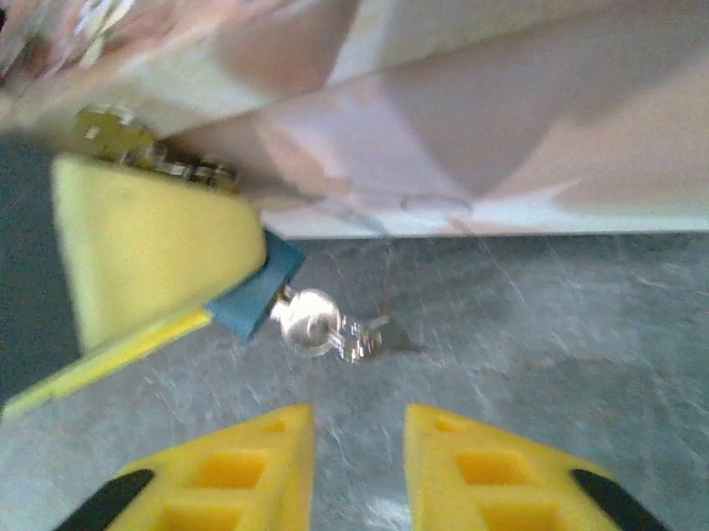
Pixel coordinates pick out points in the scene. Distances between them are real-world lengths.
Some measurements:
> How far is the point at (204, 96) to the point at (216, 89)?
approximately 0.4 cm
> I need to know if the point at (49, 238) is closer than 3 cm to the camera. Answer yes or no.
no
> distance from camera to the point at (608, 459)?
approximately 12.9 cm
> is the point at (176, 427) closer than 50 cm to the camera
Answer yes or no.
yes
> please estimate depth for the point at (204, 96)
approximately 7.3 cm
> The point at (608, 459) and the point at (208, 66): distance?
approximately 14.7 cm
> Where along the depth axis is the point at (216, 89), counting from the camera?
approximately 7.1 cm
